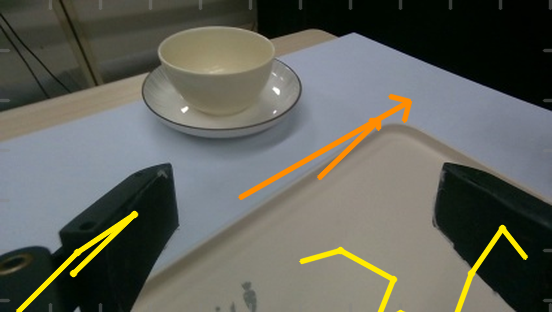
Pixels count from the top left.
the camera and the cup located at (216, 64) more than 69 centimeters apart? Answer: No.
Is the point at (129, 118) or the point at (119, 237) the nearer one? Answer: The nearer one is the point at (119, 237).
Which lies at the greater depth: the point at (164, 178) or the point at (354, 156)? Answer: Looks like the point at (354, 156).
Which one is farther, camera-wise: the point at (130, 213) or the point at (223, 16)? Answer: It's the point at (223, 16).
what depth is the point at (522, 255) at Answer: 6.4 centimeters.
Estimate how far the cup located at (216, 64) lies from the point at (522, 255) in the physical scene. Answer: Roughly 35.1 centimeters.
